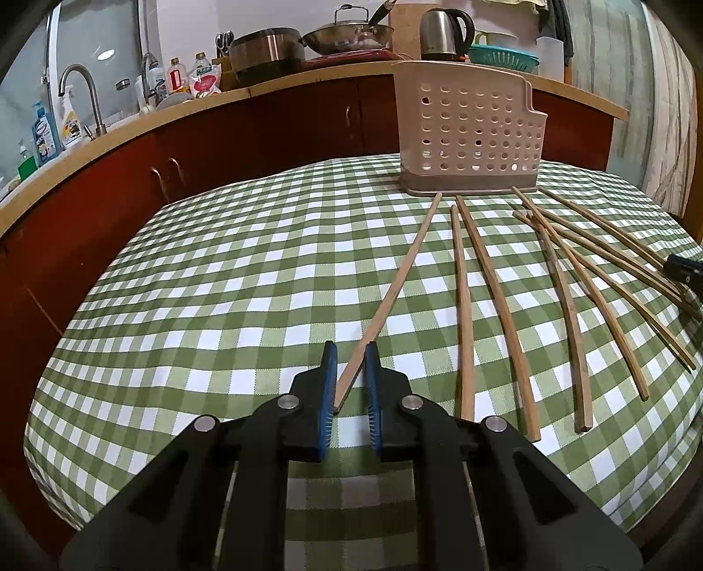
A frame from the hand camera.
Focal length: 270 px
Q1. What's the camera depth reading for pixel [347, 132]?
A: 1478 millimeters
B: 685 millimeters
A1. B: 685 millimeters

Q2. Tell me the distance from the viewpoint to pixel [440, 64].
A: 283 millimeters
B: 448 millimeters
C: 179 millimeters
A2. C: 179 millimeters

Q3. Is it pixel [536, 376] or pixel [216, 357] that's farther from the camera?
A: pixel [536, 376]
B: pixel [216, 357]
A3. B: pixel [216, 357]

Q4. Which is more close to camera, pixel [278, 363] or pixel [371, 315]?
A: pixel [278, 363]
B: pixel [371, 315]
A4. A: pixel [278, 363]

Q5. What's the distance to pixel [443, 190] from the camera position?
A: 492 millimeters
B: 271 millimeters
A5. B: 271 millimeters

